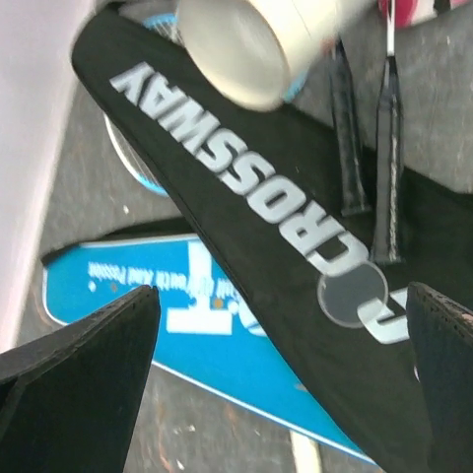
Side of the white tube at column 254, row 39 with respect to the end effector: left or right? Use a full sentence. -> The side of the gripper that the white tube at column 254, row 39 is on is the left.
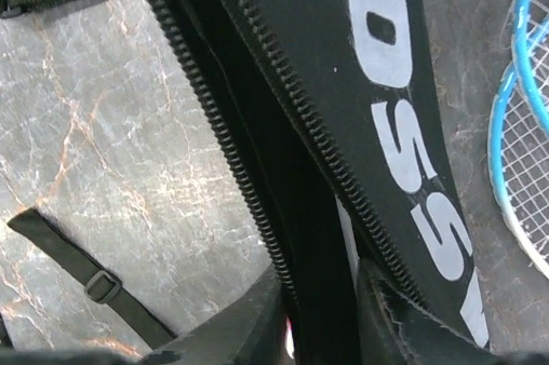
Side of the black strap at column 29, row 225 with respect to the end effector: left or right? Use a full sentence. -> The side of the gripper that the black strap at column 29, row 225 is on is the left.
